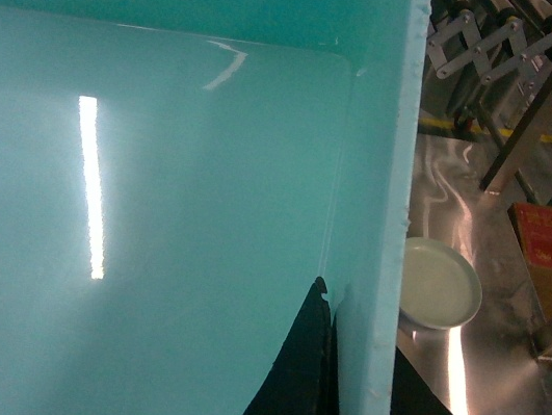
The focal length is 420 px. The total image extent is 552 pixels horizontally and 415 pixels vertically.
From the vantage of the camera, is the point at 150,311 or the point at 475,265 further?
the point at 475,265

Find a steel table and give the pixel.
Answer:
(451, 204)

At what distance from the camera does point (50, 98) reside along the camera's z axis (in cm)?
18.7

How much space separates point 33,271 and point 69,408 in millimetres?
53

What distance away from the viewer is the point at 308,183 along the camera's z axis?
171 mm

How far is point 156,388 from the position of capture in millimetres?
154

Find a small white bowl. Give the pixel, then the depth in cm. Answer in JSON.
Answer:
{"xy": [440, 282], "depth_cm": 77.0}

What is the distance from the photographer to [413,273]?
775 millimetres

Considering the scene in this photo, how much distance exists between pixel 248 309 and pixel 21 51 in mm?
156

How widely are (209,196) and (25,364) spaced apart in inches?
3.62

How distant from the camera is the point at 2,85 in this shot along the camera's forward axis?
0.19 m

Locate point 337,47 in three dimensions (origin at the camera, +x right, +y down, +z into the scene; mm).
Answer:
(26, -69, 178)

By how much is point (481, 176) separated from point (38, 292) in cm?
101.8

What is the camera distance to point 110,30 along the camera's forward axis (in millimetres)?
193

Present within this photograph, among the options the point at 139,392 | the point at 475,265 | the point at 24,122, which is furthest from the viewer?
the point at 475,265

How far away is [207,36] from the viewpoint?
190 millimetres

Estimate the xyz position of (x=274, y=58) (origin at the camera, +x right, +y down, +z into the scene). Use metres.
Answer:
(-0.001, -0.067, 0.186)

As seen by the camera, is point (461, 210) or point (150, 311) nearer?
point (150, 311)

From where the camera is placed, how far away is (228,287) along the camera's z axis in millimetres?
162
